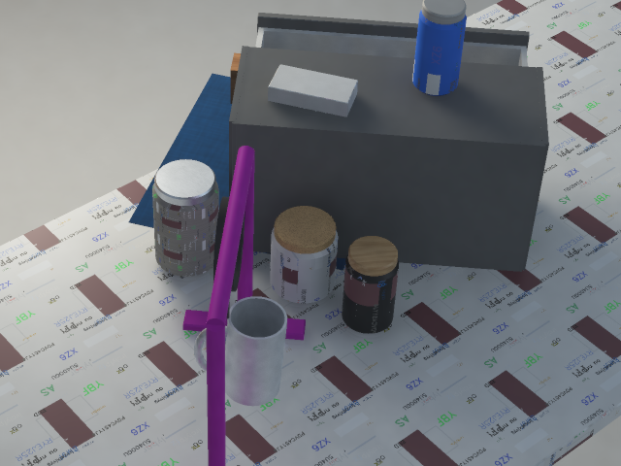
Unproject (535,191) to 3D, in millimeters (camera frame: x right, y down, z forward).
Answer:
(297, -55, 1936)

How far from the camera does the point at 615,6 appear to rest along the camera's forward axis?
2532 mm

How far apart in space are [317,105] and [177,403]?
1.398ft

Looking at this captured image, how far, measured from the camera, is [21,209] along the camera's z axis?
3333mm

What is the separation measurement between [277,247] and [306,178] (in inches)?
3.99

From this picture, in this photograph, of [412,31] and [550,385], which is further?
[412,31]

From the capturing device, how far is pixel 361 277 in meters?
1.867

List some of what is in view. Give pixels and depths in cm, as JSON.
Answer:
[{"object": "jar", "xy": [439, 46], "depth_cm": 189.0}]

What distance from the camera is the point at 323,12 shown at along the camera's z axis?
3.959 meters

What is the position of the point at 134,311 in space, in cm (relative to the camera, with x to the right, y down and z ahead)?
(-23.5, 10.4, 195.3)

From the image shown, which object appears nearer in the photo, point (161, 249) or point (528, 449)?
point (528, 449)

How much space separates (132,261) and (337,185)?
30.8 centimetres

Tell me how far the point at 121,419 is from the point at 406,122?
0.527 meters

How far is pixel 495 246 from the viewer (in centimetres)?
200.7

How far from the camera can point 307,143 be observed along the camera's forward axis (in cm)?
190.7

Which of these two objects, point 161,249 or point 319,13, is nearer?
point 161,249

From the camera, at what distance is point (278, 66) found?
1948 mm

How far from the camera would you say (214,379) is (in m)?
1.567
